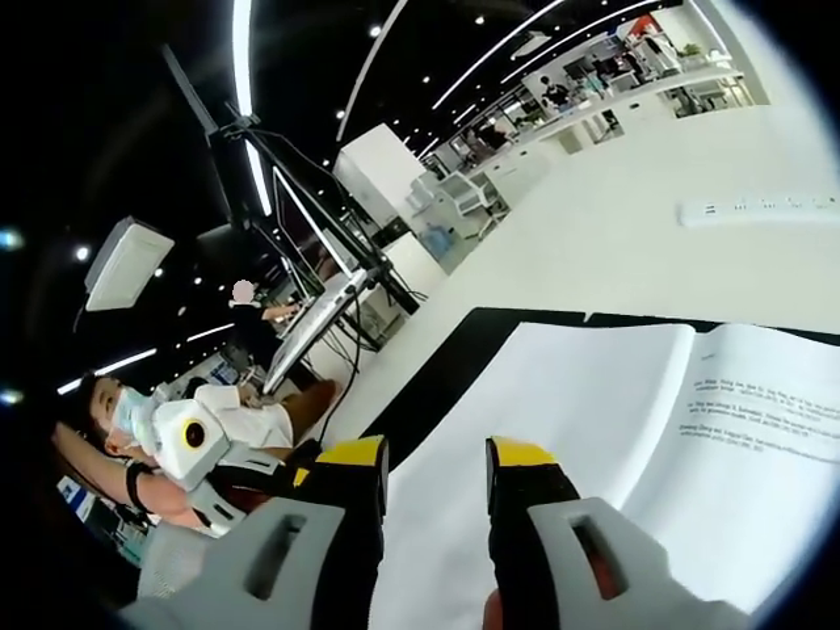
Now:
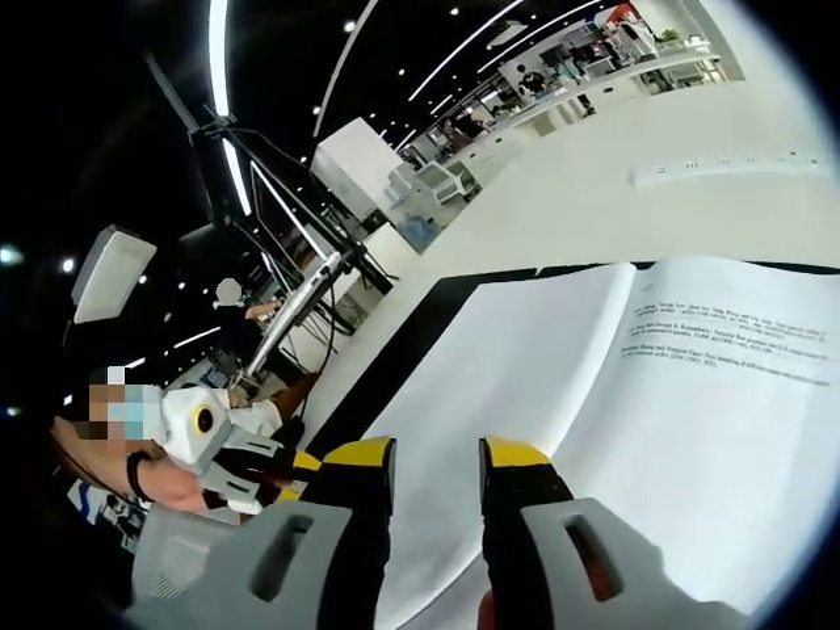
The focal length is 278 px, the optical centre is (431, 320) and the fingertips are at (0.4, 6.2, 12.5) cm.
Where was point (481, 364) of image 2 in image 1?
[526, 418]
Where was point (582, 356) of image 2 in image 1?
[640, 427]
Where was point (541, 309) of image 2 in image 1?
[592, 362]
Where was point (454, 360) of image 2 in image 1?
[495, 408]
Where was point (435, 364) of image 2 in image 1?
[473, 408]
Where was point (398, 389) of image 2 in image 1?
[431, 429]
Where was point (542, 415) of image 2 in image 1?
[595, 488]
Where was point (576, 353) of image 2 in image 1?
[633, 425]
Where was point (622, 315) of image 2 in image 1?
[681, 386]
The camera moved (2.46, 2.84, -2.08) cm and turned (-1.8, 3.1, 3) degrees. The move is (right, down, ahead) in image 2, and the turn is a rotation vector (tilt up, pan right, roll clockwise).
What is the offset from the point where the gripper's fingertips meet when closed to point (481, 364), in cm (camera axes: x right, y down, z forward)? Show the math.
Same point in image 1: (526, 418)
Lens distortion: too large to triangulate
Estimated depth ≈ 20.8 cm
Right of the camera = (x − centre x) × depth ÷ focal length = (481 − 431) × 20.8 ÷ 278 = 3.7 cm
Down from the camera = (y − centre y) × depth ÷ focal length = (364 − 320) × 20.8 ÷ 278 = 3.3 cm
From the fingertips = (right, down, depth) − fingertips = (3.7, 3.3, 20.8) − (0.4, 6.2, 12.5) = (3.3, -2.9, 8.3) cm
Between the fingers? no
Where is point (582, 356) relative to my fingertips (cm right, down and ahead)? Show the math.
Same point in image 1: (640, 427)
Lens distortion: too large to triangulate
Estimated depth ≈ 13.8 cm
Right of the camera ≈ 8.4 cm
Down from the camera ≈ 2.0 cm
From the fingertips = (right, down, depth) − fingertips = (8.4, 2.0, 13.8) − (0.4, 6.2, 12.5) = (8.0, -4.2, 1.3) cm
Between the fingers? no
